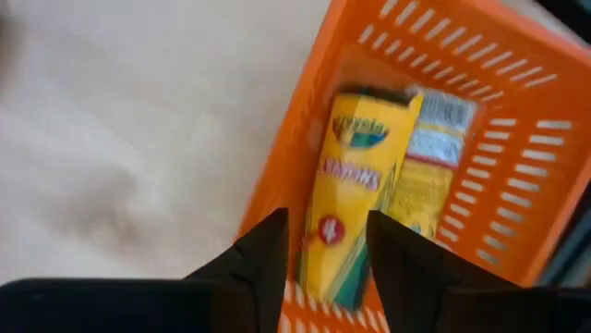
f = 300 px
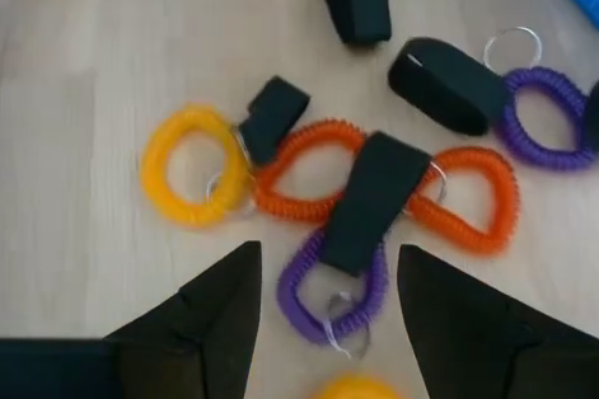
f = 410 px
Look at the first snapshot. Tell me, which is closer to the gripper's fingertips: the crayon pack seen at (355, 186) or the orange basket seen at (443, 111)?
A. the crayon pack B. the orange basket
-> A
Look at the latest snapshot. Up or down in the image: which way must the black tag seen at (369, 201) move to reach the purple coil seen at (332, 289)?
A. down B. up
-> A
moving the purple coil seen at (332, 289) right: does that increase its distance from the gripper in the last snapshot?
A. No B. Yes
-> B
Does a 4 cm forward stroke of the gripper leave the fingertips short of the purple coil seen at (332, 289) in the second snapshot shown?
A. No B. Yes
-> B
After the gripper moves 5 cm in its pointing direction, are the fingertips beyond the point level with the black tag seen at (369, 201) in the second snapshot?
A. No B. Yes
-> A
